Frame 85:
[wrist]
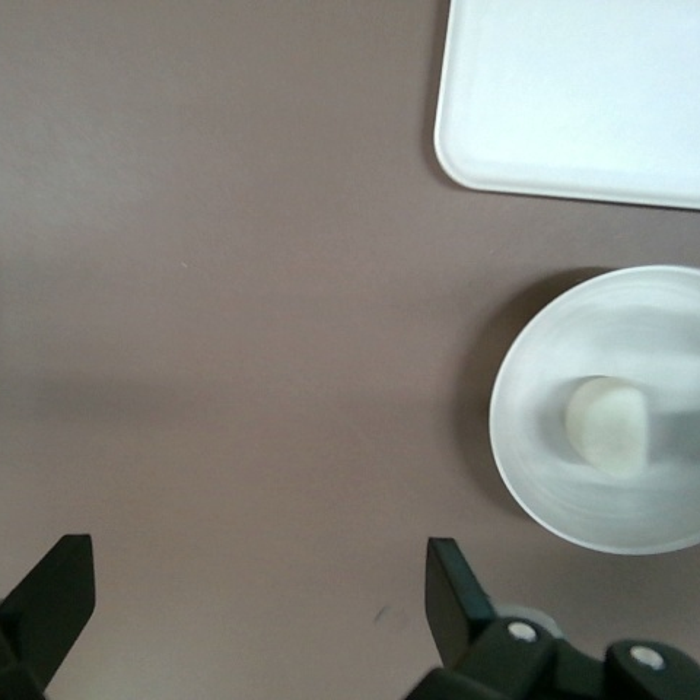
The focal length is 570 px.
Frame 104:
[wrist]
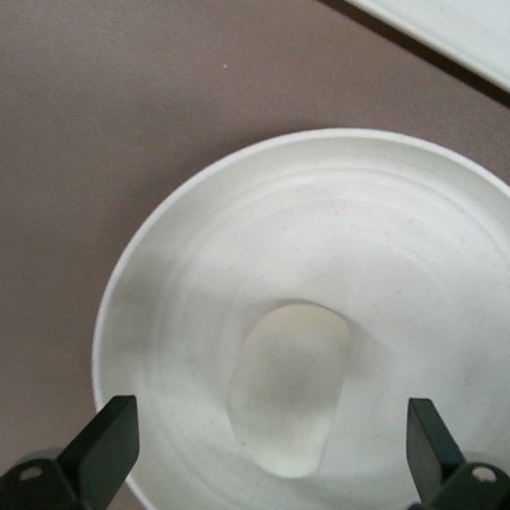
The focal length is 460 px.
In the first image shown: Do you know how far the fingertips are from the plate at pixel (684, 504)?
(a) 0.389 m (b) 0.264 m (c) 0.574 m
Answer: a
